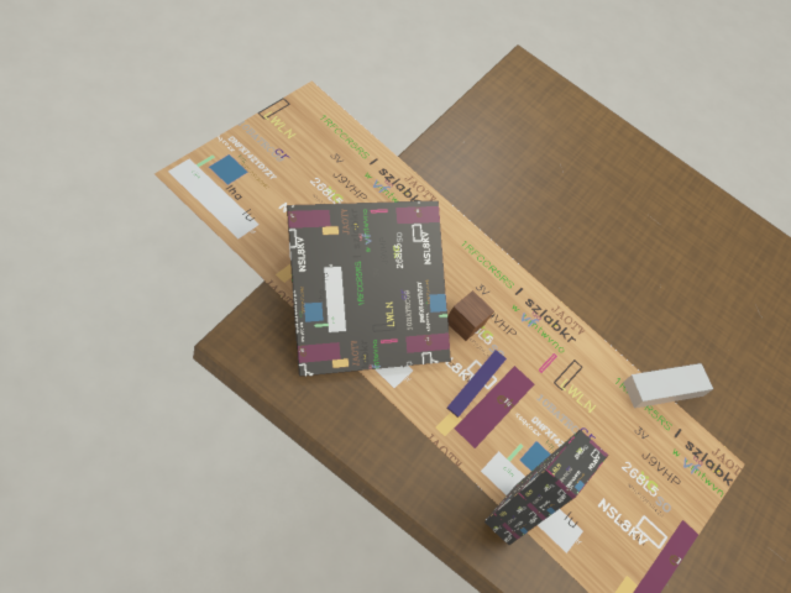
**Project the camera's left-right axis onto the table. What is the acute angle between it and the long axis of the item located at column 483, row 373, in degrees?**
52

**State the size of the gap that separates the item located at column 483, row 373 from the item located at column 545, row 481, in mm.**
77

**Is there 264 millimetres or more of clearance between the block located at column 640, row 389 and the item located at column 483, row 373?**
nope

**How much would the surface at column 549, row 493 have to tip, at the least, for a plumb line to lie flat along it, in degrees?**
0

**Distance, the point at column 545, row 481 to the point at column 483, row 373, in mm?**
185

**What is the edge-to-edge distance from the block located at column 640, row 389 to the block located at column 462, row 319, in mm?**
148

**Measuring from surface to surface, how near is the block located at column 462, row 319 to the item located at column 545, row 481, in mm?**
144

